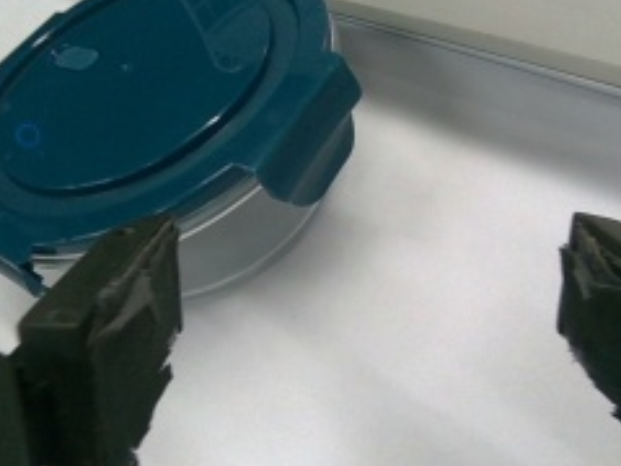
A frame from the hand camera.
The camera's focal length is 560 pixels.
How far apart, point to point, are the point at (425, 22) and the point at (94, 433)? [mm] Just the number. 237
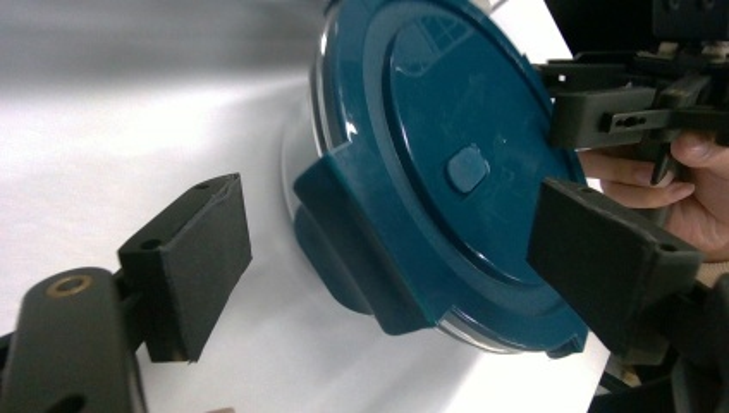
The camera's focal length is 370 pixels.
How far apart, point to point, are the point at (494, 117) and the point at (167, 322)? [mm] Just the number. 131
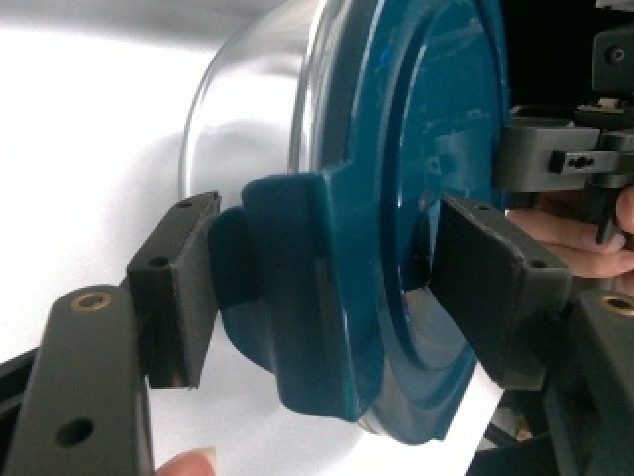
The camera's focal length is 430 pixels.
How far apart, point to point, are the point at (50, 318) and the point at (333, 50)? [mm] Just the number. 73
